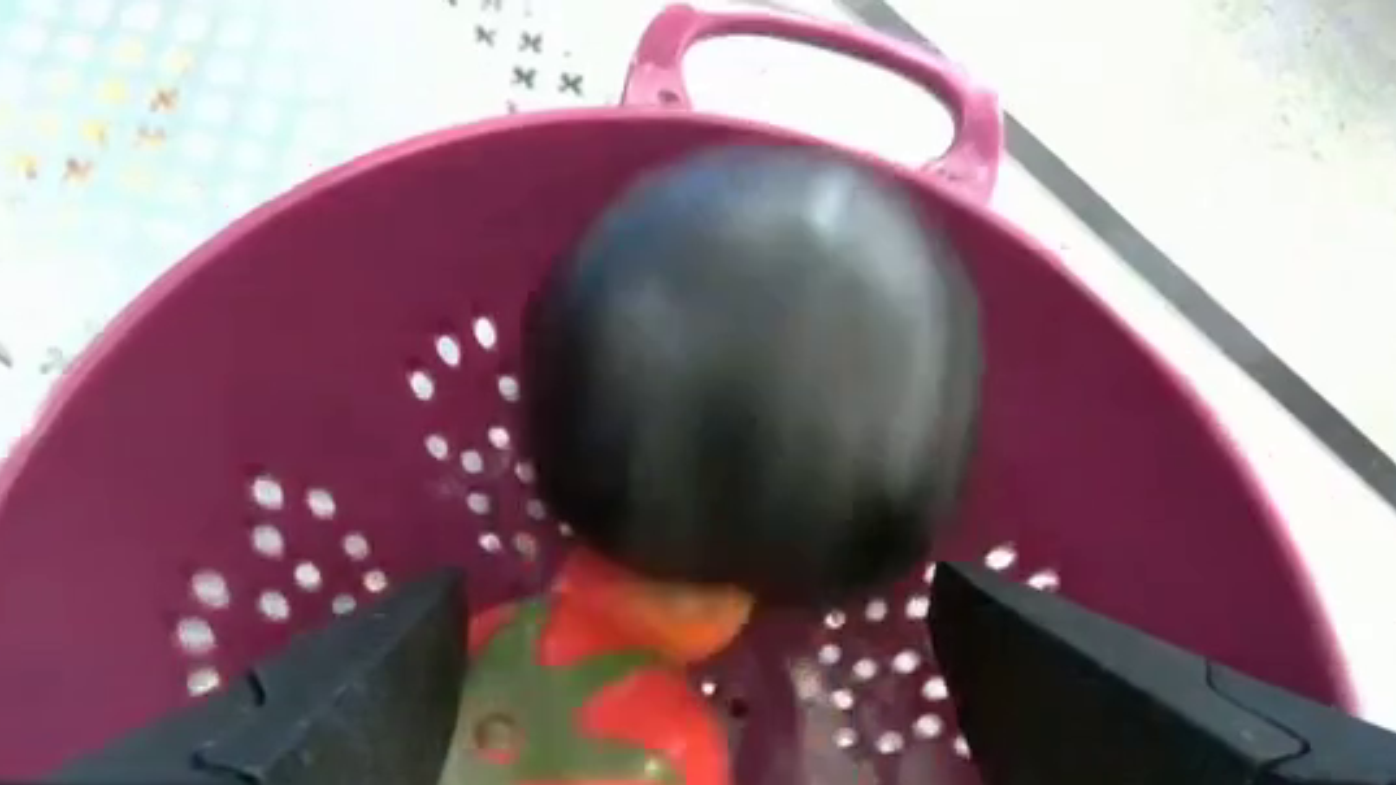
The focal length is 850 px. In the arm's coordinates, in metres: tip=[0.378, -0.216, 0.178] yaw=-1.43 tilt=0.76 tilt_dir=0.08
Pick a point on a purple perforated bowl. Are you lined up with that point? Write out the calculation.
Purple perforated bowl: at (154, 495)
Spot straight below the gripper: (723, 608)
Error right in the image ≈ -0.072 m
Error up in the image ≈ 0.011 m
Image right, in the arm's axes = (cos(yaw), sin(yaw)) = (cos(-1.43), sin(-1.43)) = (0.140, -0.990)
Image up, in the arm's axes = (-sin(yaw), cos(yaw)) = (0.990, 0.140)
Move = error right × image right + error up × image up = -0.072 × (0.140, -0.990) + 0.011 × (0.990, 0.140) = (0.001, 0.073) m
Goal = tip + move = (0.378, -0.216) + (0.001, 0.073) = (0.379, -0.143) m
Distance to move = √(0.001² + 0.073²) = 0.073 m
Lined up (within 0.02 m)? 0.073 ≥ 0.02, so no
